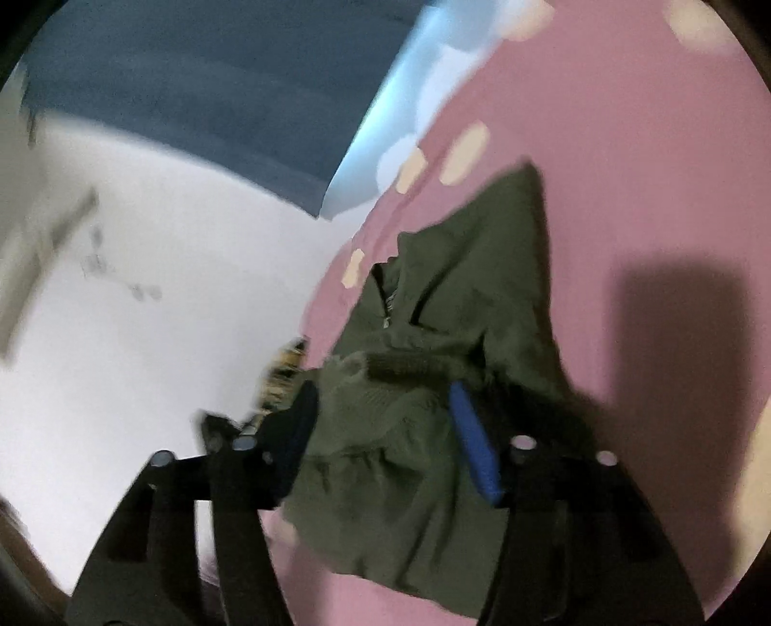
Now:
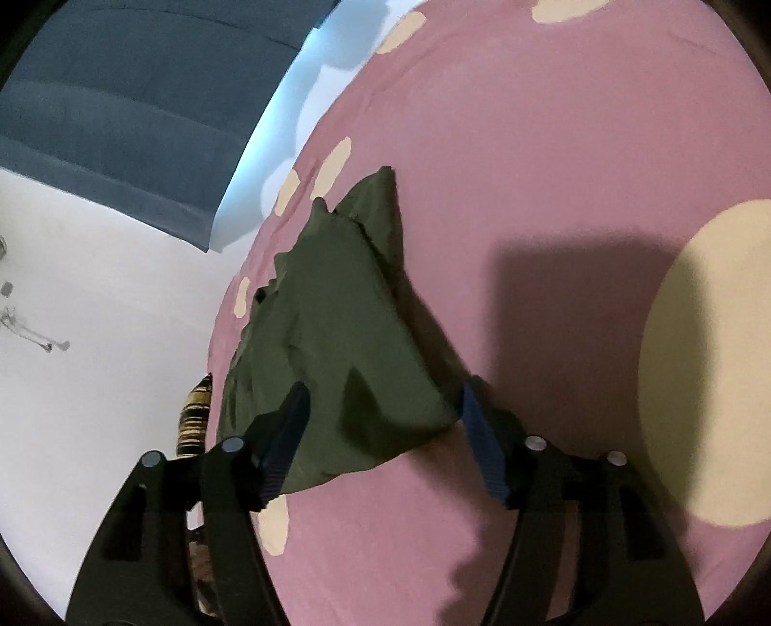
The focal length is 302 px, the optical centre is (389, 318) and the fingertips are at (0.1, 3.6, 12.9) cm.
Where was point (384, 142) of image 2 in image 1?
[523, 134]
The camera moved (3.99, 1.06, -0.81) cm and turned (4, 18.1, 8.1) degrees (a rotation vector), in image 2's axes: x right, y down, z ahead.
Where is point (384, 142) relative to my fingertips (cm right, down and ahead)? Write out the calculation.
Match in image 1: (523, 134)
Lens distortion: too large to triangulate
Estimated depth ≈ 27.2 cm
Right of the camera ≈ -0.5 cm
Down from the camera ≈ -18.1 cm
Offset = (right, down, depth) − fingertips = (-0.5, -18.1, 27.2) − (0.1, 3.6, 12.9) = (-0.6, -21.7, 14.3) cm
Would closing now pinch that exact spot? no
